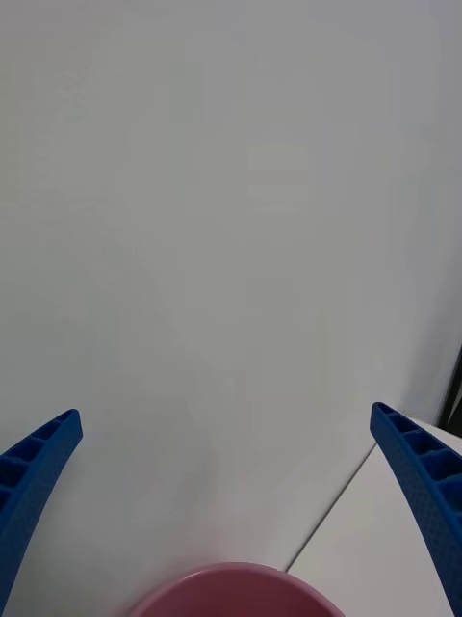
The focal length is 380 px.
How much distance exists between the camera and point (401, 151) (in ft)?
1.137

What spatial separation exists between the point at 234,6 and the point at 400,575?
1.906 feet

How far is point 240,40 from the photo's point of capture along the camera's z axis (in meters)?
0.169

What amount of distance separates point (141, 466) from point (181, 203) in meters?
0.137

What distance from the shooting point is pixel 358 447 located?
54.3 cm

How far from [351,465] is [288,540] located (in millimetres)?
169

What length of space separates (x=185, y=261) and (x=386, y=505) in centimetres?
53.7

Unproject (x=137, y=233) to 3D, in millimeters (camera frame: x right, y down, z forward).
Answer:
(-39, -32, 158)

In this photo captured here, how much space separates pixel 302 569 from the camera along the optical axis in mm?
464

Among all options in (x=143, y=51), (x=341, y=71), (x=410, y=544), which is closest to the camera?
(x=143, y=51)

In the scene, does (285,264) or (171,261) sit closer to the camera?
(171,261)

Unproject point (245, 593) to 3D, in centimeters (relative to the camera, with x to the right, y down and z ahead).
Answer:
(1.1, 19.5, 25.9)

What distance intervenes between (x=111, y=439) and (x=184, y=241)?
3.93 inches

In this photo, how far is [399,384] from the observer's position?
61.9cm

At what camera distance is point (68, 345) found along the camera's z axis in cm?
14.8

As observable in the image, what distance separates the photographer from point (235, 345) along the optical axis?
0.770 feet

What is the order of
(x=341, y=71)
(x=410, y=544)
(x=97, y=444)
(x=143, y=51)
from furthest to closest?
(x=410, y=544) > (x=341, y=71) > (x=97, y=444) > (x=143, y=51)

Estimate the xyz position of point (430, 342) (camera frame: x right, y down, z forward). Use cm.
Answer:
(37.6, 6.0, 70.4)

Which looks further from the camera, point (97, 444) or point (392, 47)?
point (392, 47)

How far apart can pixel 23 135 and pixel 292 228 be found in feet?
0.543

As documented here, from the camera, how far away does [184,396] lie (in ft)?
0.693

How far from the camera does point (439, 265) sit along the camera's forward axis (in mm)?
578

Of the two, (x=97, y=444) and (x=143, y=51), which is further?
(x=97, y=444)
